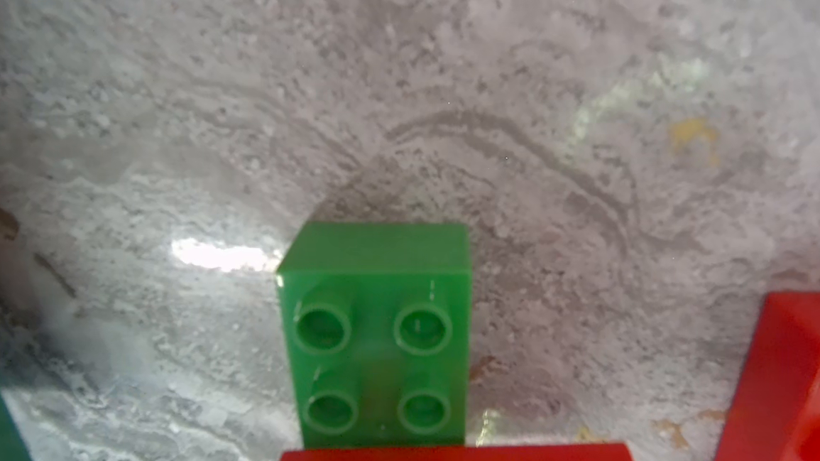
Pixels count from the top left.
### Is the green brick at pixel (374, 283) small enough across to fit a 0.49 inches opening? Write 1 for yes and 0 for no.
0

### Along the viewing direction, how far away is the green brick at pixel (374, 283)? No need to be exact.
3 inches

